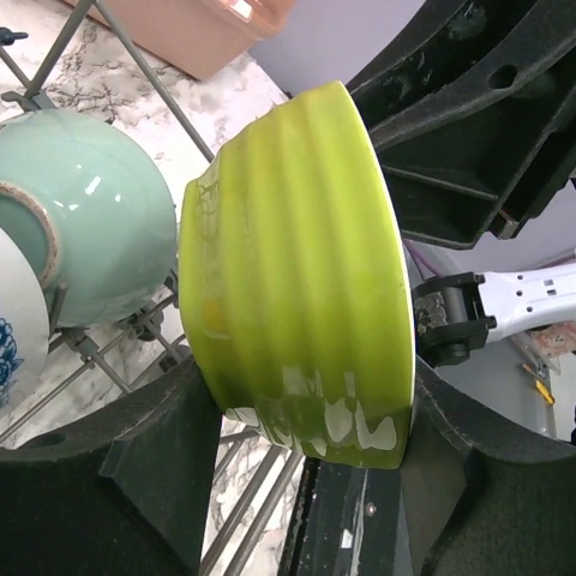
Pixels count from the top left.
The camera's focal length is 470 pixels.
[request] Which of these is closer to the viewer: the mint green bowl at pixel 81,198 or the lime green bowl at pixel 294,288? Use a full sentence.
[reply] In the comparison between the mint green bowl at pixel 81,198 and the lime green bowl at pixel 294,288, the closer to the camera is the lime green bowl.
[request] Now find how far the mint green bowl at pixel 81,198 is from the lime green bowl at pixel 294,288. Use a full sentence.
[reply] The distance separating the lime green bowl at pixel 294,288 and the mint green bowl at pixel 81,198 is roughly 16.4 centimeters.
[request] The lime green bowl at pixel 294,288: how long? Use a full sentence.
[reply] At full length, the lime green bowl at pixel 294,288 measures close to 9.0 centimeters.
